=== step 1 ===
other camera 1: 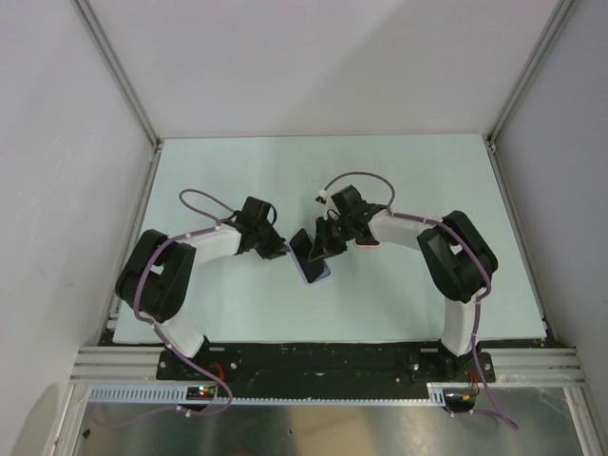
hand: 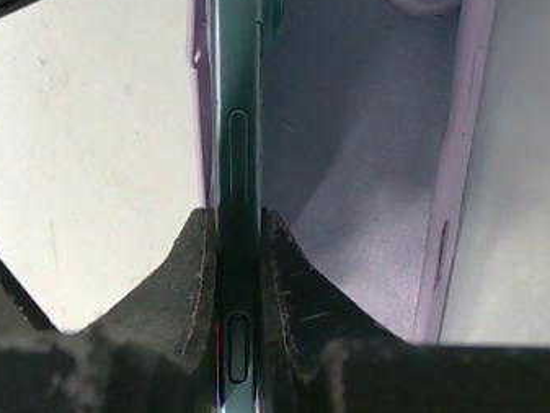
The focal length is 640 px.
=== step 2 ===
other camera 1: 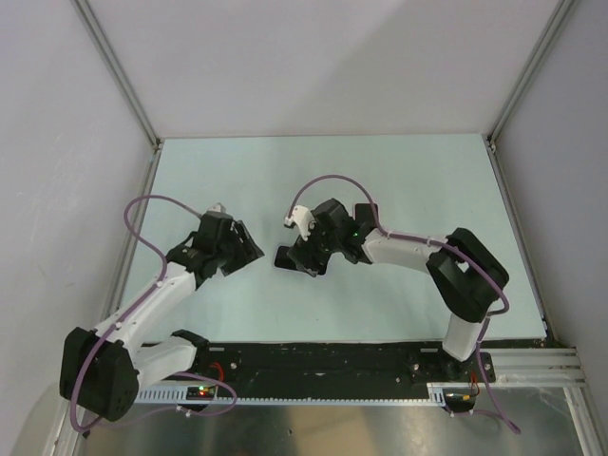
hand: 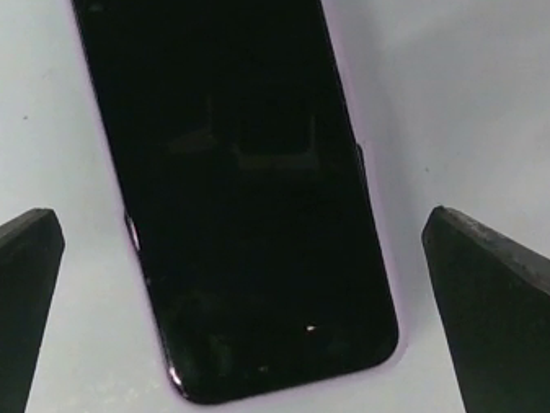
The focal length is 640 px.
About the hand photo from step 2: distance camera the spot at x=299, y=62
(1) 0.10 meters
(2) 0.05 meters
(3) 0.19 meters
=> (3) 0.19 meters
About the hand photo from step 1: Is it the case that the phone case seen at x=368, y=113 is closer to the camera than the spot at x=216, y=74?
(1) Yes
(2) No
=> (2) No
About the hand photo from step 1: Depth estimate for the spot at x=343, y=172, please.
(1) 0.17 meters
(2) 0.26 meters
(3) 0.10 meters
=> (1) 0.17 meters
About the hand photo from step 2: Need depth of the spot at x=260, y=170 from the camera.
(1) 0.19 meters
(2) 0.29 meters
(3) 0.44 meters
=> (1) 0.19 meters
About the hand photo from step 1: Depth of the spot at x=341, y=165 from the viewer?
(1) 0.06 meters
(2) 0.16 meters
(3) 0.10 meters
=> (2) 0.16 meters
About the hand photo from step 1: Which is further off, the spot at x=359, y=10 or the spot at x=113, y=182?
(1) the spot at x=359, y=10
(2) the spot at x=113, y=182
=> (2) the spot at x=113, y=182
